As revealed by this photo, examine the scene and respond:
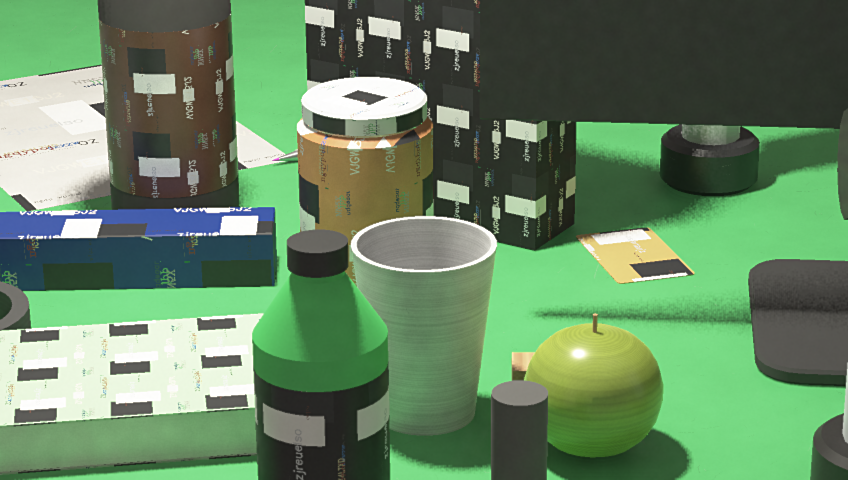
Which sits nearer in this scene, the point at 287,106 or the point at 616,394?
the point at 616,394

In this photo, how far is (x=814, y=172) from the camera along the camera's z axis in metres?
1.568

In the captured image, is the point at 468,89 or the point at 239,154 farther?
the point at 239,154

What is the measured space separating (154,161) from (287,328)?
41.3 cm

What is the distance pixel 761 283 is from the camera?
135.5cm

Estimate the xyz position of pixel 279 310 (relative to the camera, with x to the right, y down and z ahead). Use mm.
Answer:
(-70, 34, 1031)

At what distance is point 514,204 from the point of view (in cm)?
142.9

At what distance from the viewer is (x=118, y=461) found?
3.799ft

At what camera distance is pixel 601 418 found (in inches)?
44.26

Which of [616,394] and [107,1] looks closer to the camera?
[616,394]

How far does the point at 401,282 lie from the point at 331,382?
13.1cm

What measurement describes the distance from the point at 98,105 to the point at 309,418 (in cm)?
75.0

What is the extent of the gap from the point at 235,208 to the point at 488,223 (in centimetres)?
17.3

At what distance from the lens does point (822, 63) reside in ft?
4.100

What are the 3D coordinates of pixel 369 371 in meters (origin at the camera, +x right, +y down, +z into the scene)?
(-0.026, 0.064, 1.032)

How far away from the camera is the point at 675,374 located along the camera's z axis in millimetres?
1257

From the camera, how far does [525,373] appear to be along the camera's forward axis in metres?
1.207

